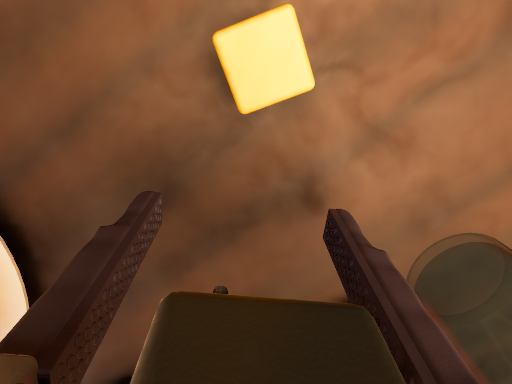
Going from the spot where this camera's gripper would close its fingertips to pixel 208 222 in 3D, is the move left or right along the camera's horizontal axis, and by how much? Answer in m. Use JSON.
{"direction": "left", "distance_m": 0.022}

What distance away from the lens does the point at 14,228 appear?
19.7 cm

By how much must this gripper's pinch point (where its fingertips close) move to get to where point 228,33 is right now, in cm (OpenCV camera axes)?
(-0.5, -7.3, -3.8)

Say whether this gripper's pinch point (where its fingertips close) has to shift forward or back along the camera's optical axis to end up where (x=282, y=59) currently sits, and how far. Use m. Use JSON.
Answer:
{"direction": "back", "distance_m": 0.034}

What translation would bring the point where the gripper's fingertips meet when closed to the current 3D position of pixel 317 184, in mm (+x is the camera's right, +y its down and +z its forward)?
(40, -16, 22)

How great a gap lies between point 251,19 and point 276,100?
0.032 m

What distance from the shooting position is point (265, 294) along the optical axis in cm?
21.8

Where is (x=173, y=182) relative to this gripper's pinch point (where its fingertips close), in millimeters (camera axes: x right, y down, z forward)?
(-40, -17, 20)

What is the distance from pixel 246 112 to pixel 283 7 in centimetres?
4.2

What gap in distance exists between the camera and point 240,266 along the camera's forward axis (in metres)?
0.209

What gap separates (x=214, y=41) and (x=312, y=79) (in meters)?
0.042

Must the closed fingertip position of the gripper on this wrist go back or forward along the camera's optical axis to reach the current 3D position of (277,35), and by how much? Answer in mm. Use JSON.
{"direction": "back", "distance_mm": 37}

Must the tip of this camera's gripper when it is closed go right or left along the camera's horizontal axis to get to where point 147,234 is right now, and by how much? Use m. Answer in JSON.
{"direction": "left", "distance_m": 0.039}

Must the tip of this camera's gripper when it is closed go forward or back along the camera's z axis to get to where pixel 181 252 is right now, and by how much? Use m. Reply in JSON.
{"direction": "forward", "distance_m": 0.037}

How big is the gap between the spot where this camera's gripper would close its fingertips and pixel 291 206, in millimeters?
37

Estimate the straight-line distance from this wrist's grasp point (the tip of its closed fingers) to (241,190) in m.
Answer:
0.026

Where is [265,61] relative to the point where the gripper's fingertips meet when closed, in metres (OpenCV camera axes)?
(0.009, -0.063, -0.034)

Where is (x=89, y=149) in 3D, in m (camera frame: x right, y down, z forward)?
(-0.089, -0.023, 0.180)

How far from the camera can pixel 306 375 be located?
0.123ft

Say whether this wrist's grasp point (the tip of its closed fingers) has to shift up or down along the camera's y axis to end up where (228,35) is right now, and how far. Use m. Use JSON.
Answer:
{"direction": "up", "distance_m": 0.072}
